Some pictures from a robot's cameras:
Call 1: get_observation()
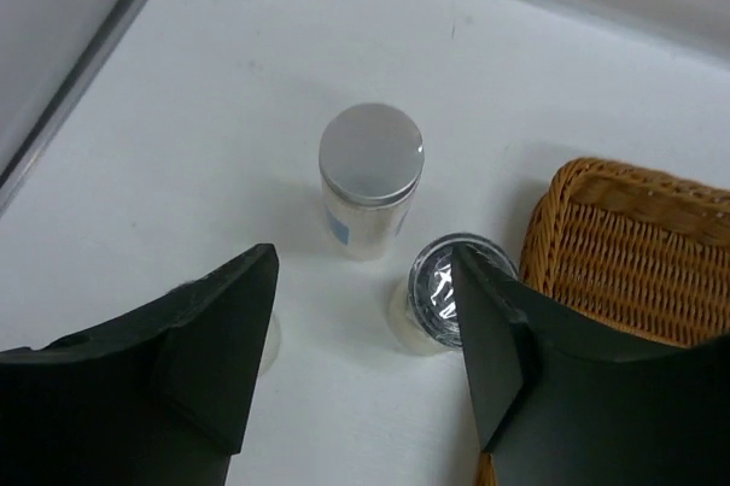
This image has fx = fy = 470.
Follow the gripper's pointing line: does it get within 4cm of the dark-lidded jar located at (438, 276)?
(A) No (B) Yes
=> A
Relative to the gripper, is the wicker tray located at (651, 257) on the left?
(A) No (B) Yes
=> A
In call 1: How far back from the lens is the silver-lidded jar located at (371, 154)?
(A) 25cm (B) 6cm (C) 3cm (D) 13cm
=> A
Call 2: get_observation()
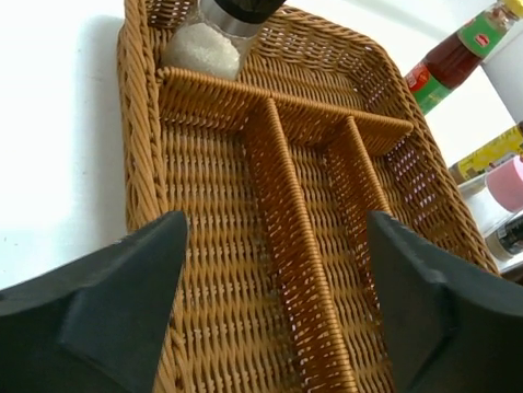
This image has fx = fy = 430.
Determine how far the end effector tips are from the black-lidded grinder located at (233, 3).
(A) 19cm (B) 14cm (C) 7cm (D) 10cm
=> A
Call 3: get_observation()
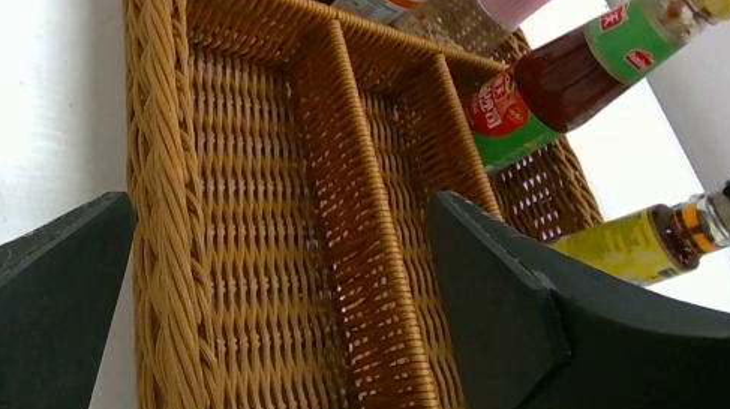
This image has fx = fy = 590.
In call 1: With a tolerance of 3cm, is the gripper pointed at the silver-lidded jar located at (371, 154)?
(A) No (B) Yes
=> A
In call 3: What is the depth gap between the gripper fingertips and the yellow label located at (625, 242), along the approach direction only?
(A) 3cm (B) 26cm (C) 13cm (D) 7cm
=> D
